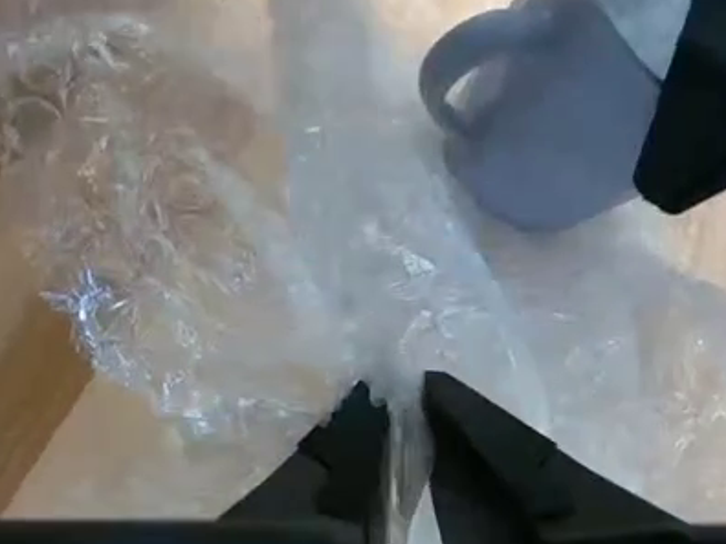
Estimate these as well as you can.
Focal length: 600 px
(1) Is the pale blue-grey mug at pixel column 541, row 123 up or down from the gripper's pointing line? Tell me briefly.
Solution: Shift up.
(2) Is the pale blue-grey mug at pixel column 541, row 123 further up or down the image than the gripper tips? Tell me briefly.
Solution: In the image, the pale blue-grey mug at pixel column 541, row 123 appears further up.
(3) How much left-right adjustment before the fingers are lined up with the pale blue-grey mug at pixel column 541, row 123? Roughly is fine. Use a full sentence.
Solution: With respect to the gripper tips, the lateral displacement of the pale blue-grey mug at pixel column 541, row 123 is 5 centimeters to the right.
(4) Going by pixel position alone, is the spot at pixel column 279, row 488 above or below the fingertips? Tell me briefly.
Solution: The spot at pixel column 279, row 488 appears below the fingertips in the shot.
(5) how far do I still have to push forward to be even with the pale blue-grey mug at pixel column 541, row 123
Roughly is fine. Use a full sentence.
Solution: Along the tool axis, the pale blue-grey mug at pixel column 541, row 123 sits beyond the tool tip by 10 centimeters.
